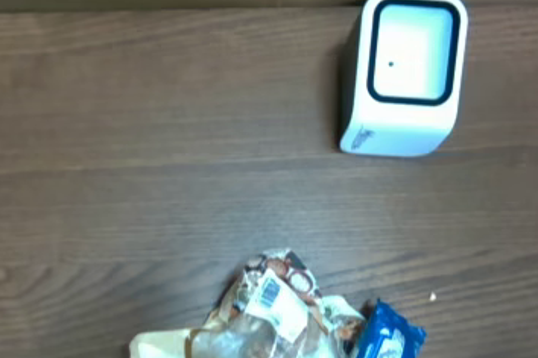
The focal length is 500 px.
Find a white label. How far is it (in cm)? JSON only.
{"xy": [275, 305], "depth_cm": 39.6}
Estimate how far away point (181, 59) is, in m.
0.484
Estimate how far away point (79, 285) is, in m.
0.435
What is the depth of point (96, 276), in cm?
43.7
